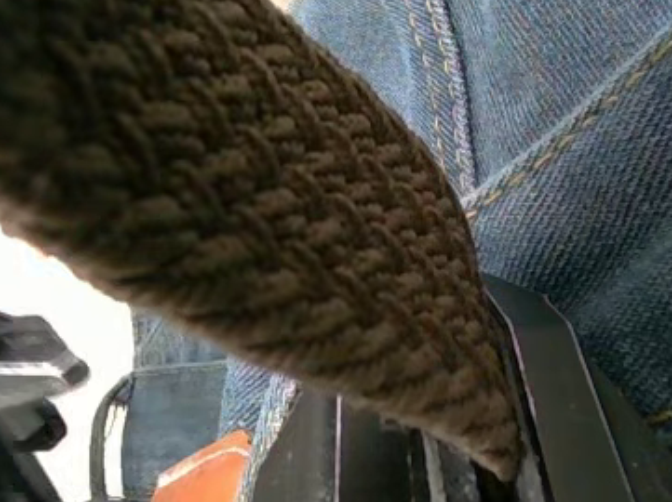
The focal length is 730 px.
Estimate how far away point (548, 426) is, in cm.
6.2
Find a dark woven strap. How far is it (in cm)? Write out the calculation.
Position in the image: (67, 47)
Opposite edges: (43, 248), (287, 19)
Size in pixels = sqrt((287 - 43)^2 + (248 - 19)^2) = 335 px
Actual size: about 2.6 cm
Distance = focal length * actual size / size in pixels = 730 * 2.6 / 335 = 5.7 cm
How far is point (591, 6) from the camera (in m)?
0.098
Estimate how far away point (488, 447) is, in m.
0.062
